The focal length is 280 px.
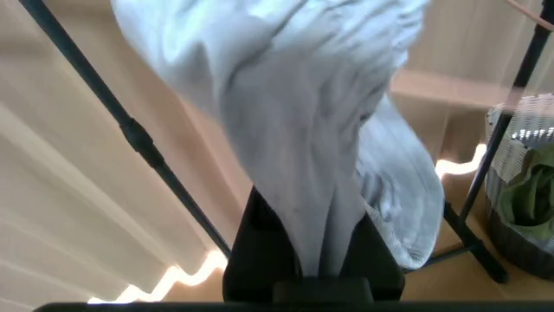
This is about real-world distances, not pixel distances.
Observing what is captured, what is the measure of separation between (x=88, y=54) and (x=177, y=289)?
0.959 meters

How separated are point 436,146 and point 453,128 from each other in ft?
0.271

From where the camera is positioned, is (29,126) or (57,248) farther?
(57,248)

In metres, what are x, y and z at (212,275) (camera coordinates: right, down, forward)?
(-0.246, 0.481, 1.131)

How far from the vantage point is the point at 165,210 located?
33.39 inches

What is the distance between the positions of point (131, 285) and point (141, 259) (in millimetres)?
186

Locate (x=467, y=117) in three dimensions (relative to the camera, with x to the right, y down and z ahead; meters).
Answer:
(0.598, -0.119, 0.853)

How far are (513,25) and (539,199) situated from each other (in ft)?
1.327

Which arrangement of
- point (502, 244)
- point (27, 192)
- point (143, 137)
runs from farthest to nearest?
point (502, 244) → point (27, 192) → point (143, 137)

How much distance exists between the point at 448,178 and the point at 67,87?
1.237 meters

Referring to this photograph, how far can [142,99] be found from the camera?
573 mm

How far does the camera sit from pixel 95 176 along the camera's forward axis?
2.227 ft

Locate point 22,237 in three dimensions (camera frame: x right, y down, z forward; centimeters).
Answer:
(-67.4, 21.8, 75.0)

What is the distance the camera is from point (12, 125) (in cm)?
53.3

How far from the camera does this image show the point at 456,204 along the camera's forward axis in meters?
1.078

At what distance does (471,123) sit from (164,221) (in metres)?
1.014

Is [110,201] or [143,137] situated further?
[110,201]

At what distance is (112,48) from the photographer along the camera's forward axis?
496 mm

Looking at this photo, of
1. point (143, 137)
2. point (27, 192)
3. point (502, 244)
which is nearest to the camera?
point (143, 137)

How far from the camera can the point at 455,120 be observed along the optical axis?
848mm

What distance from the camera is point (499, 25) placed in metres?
0.632

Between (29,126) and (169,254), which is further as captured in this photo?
(169,254)

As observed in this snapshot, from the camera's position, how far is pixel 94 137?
60.5 cm
